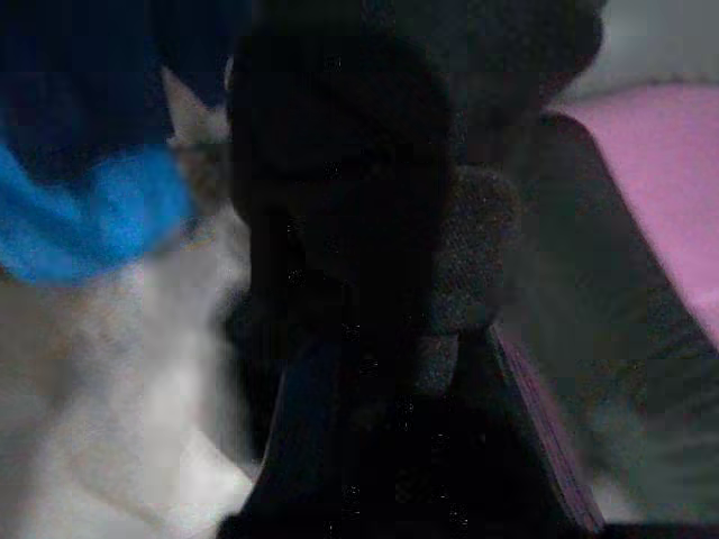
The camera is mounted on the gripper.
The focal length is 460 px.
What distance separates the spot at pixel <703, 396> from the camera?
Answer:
Relative to the camera, the spot at pixel <703, 396> sits at a depth of 17.1 in.
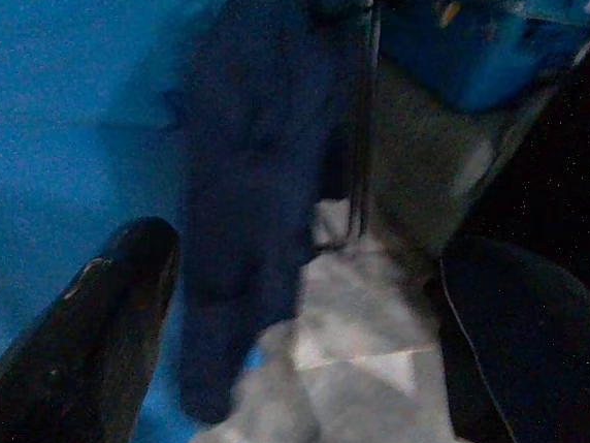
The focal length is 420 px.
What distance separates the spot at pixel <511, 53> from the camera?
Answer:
Relative to the camera, the spot at pixel <511, 53> sits at a depth of 29.5 in.
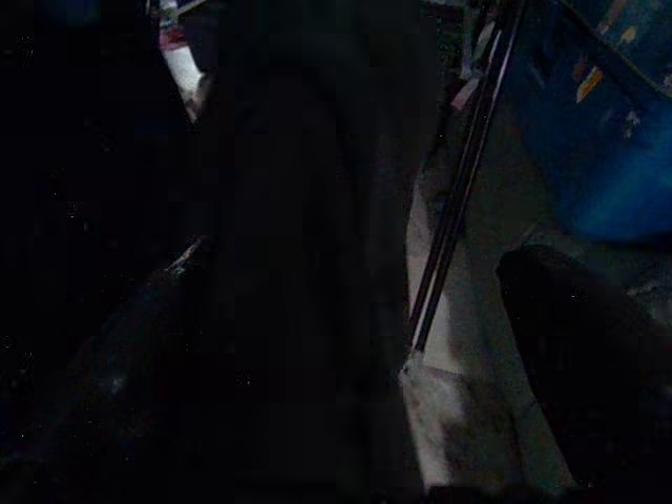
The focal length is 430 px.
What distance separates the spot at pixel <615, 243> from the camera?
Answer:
Relative to the camera, the spot at pixel <615, 243> sits at a depth of 19.2 in.
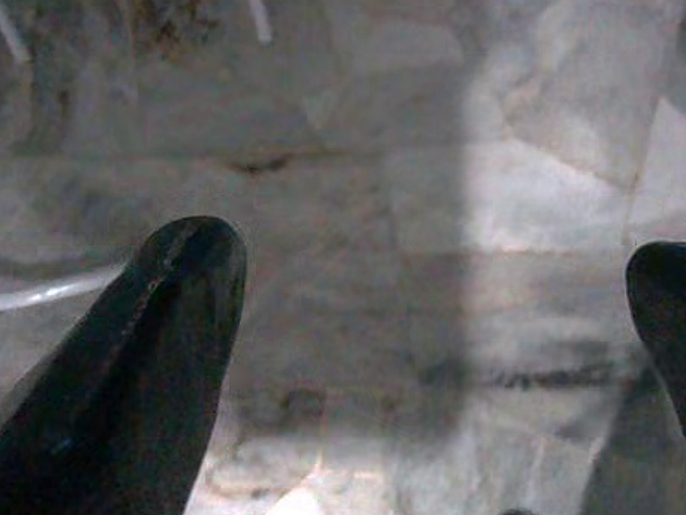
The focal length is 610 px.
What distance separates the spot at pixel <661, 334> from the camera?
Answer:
Relative to the camera, the spot at pixel <661, 334> sits at a depth of 3.5 in.
